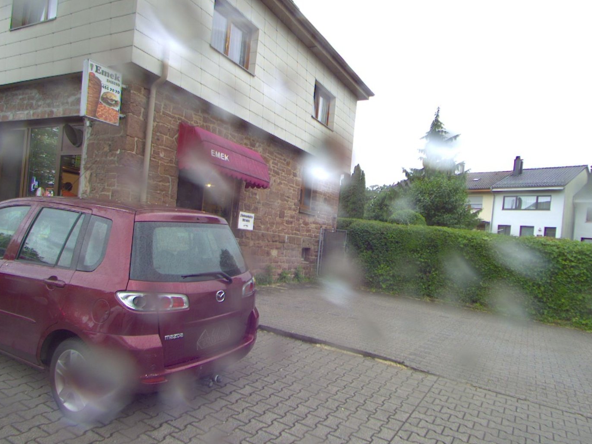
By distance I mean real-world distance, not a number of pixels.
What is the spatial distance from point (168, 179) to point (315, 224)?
6604 mm

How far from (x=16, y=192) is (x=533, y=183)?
131ft

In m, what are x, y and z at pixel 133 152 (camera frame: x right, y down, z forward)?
(-2.89, -1.18, 7.64)

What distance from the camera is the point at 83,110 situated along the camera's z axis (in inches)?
324

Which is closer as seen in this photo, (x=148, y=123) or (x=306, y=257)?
(x=148, y=123)

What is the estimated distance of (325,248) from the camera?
14.0 meters

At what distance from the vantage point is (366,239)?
1322 cm

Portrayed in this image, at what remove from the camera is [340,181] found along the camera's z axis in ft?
51.4

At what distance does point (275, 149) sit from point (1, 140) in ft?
21.1

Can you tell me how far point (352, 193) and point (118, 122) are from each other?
110 feet

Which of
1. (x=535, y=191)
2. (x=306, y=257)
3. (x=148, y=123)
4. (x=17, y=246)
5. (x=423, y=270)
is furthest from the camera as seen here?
(x=535, y=191)

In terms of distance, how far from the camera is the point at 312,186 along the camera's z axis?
1415 centimetres

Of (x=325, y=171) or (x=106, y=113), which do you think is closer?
(x=106, y=113)

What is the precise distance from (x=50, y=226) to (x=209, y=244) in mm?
1260

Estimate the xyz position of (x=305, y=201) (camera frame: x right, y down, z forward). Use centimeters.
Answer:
(31, -62, 1398)

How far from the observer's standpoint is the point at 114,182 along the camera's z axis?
7.62 m

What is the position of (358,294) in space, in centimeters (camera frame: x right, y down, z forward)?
(172, 195, 1165)

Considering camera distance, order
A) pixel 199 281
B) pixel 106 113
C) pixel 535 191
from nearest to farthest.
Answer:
pixel 199 281
pixel 106 113
pixel 535 191

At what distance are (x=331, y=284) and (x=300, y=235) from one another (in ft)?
5.98

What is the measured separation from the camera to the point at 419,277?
40.5ft

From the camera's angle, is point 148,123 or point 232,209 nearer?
point 148,123

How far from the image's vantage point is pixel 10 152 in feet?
32.5

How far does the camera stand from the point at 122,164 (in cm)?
762
